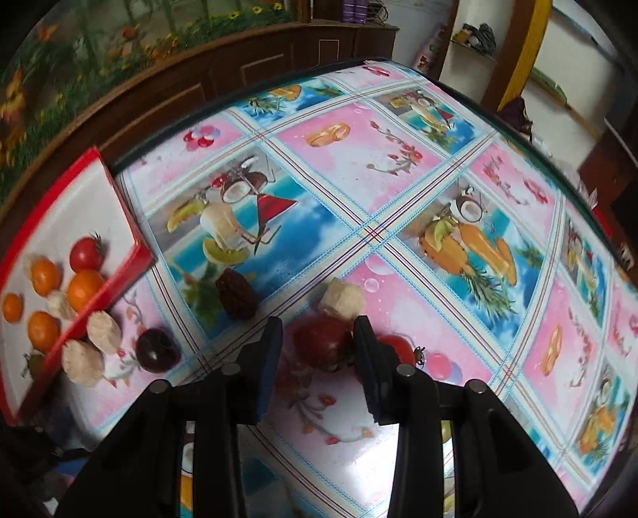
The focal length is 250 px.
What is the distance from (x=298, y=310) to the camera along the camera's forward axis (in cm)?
14.3

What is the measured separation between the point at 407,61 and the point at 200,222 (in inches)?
60.06

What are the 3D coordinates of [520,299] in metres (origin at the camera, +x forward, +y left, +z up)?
(0.145, -0.164, -0.030)

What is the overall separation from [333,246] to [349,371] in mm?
80

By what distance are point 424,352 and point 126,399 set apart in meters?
0.199

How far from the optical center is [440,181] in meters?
0.196

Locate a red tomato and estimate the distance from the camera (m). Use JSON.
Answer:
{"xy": [322, 348], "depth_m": 0.109}

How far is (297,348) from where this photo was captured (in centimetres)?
13.3

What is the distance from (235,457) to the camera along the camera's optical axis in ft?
0.140

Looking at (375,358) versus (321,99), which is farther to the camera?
(321,99)

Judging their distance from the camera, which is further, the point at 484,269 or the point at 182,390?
the point at 484,269

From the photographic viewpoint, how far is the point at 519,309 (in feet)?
0.463

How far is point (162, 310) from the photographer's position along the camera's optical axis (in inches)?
5.50

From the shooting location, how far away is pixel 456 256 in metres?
0.161

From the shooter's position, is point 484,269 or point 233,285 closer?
point 233,285

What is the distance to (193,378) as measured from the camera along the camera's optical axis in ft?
0.399

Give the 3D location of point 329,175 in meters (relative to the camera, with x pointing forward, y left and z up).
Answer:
(0.191, -0.010, 0.071)

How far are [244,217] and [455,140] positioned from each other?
0.254 metres
